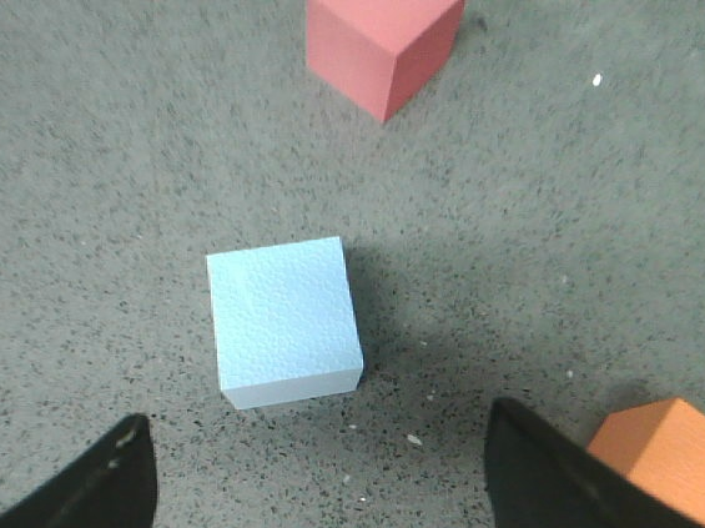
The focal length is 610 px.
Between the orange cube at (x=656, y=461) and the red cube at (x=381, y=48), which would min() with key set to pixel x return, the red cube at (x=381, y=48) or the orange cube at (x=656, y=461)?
the red cube
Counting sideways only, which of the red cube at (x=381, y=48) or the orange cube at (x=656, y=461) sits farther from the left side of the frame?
the orange cube
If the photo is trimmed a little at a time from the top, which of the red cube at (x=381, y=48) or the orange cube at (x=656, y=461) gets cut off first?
the red cube
